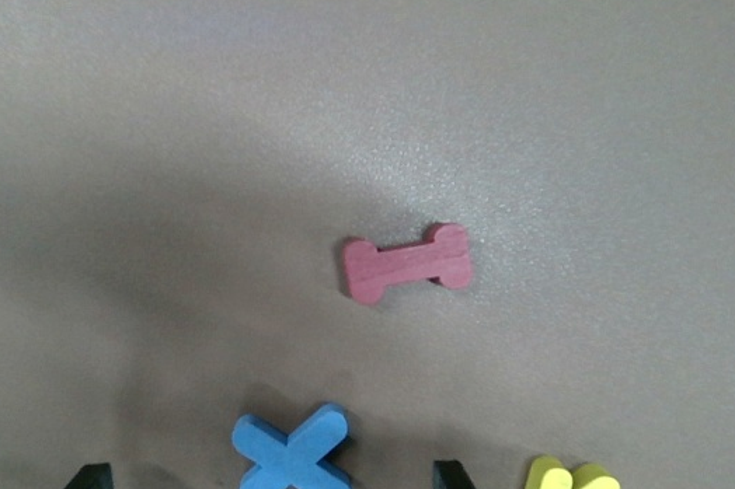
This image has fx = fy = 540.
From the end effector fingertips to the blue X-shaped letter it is 0.8 inches.
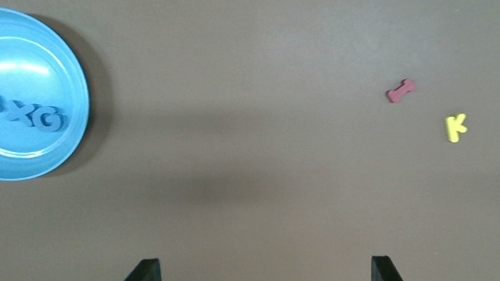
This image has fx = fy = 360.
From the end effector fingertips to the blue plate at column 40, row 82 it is 15.9 inches.
